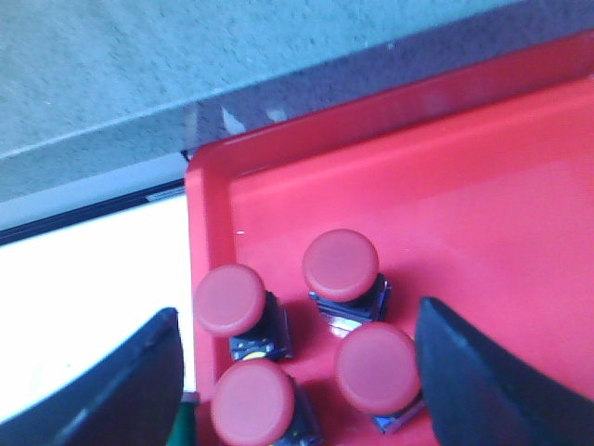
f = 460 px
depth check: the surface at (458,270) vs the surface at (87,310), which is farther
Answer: surface at (87,310)
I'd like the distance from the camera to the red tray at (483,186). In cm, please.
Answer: 31.2
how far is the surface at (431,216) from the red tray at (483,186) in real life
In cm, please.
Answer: 4.1
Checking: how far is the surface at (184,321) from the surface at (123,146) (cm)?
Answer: 12.6
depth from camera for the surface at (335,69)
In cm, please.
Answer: 28.0
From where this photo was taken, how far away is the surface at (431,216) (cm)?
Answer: 30.9
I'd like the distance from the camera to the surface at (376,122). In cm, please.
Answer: 33.9
